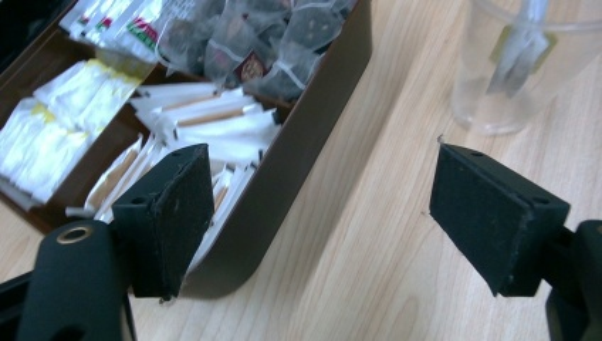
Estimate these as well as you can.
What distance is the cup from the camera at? 14.0 cm
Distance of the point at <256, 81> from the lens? 19.0 cm
